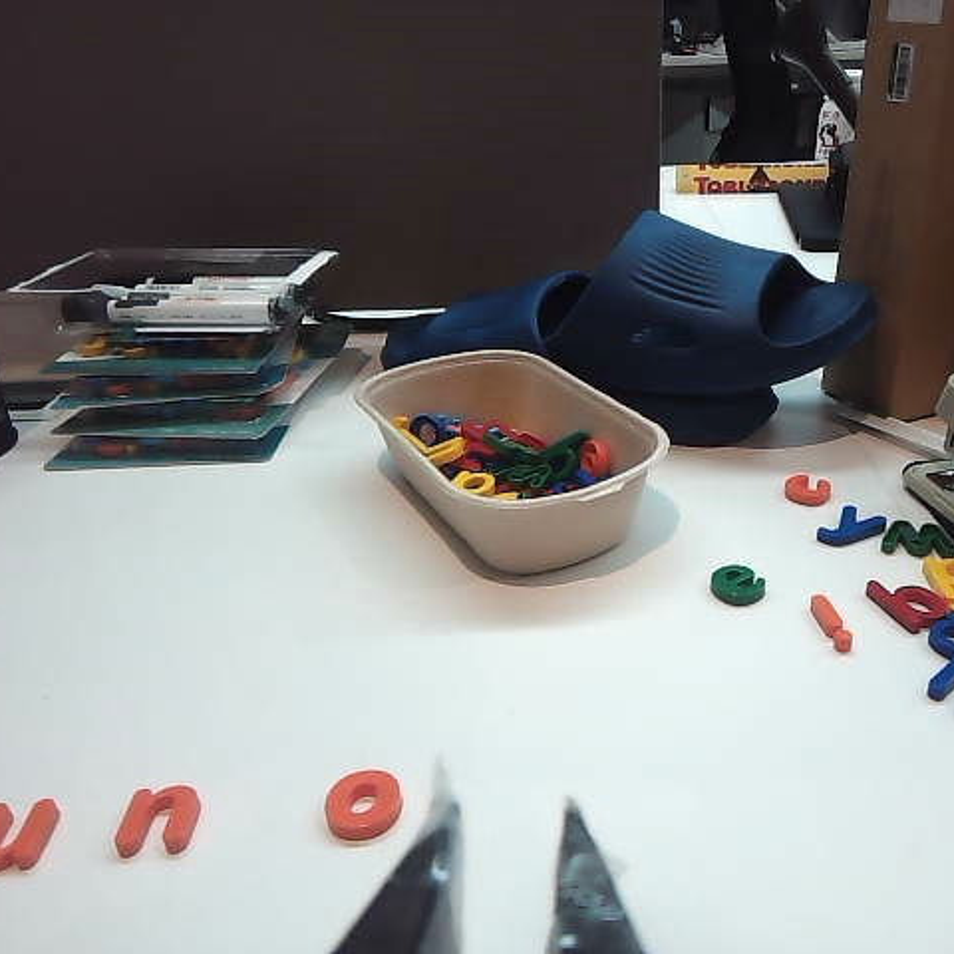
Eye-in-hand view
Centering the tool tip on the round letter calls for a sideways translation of 68 mm left.
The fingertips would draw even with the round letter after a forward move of 135 mm.
